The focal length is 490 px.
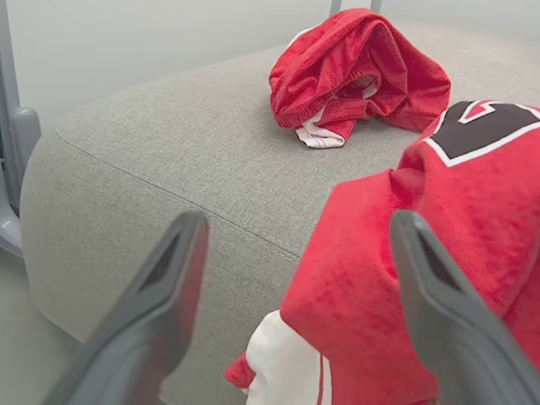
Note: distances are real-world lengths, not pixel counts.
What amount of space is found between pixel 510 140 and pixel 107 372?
0.16 meters

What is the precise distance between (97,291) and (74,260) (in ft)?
0.12

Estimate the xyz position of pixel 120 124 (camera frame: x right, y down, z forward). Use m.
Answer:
(-0.145, -0.077, 0.487)

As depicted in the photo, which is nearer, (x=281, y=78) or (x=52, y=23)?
(x=281, y=78)

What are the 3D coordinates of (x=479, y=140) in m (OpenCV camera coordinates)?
(0.083, -0.024, 0.182)

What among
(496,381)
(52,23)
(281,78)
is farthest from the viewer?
(52,23)

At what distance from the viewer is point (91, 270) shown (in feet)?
1.55

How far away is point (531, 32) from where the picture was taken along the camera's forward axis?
45.90 inches

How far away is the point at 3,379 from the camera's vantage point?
63.2 cm

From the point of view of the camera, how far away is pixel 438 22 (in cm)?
104.3

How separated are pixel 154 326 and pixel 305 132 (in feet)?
1.24

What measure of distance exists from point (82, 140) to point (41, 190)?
6.5 cm

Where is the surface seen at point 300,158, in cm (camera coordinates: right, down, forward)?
(2.8, -3.9, 42.7)

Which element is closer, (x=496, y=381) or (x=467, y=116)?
(x=496, y=381)

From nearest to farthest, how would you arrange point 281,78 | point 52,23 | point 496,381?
point 496,381 → point 281,78 → point 52,23

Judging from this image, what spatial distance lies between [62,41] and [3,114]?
14.3 centimetres

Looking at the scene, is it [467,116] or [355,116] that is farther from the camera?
[355,116]

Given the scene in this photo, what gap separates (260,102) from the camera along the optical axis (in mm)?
520

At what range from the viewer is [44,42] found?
0.74 m

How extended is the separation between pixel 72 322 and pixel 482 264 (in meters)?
0.48

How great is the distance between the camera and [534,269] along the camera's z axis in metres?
0.18

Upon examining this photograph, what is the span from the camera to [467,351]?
0.209 feet

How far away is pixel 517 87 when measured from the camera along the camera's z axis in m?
0.68
